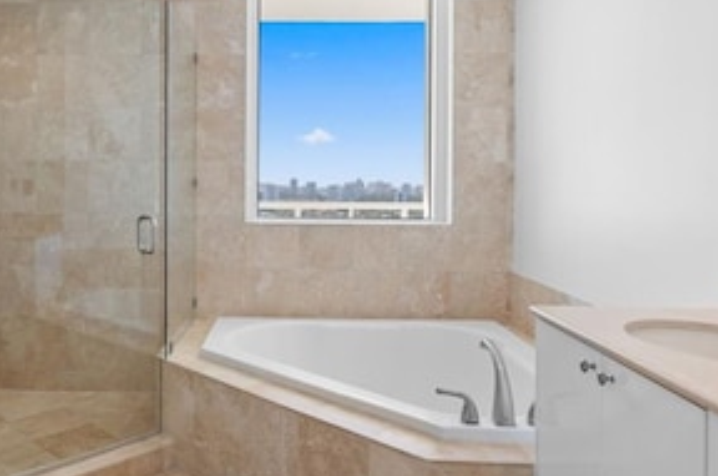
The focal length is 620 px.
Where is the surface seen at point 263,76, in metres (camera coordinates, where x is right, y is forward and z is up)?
(-0.54, 3.25, 0.88)

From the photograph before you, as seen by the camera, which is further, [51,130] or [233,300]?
[233,300]

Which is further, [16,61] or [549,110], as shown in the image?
[549,110]

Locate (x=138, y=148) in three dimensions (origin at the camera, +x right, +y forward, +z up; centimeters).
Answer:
(-103, 272, 42)

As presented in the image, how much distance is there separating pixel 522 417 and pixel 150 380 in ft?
5.02

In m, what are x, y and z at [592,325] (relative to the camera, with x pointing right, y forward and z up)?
(0.54, 1.64, -0.19)

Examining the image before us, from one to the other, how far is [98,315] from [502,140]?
213 cm

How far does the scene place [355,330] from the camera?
3.11 metres

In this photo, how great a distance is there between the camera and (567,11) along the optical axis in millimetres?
2634

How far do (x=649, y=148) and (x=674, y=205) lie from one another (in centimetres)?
22

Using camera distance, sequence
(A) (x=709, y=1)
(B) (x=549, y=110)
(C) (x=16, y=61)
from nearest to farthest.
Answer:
(A) (x=709, y=1), (C) (x=16, y=61), (B) (x=549, y=110)

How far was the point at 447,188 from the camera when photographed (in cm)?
331

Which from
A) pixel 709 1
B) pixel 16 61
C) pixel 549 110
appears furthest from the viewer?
pixel 549 110

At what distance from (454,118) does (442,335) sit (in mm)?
1072

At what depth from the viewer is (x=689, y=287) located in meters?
2.01

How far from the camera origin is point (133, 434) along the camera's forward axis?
261cm

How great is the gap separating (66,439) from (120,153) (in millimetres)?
1217

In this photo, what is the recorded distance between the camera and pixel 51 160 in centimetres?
245

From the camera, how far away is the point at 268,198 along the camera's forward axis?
3338 mm

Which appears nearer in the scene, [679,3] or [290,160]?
[679,3]

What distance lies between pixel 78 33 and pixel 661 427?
2.45 m

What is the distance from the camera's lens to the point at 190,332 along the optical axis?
2.98 metres

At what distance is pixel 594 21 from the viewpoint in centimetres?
242
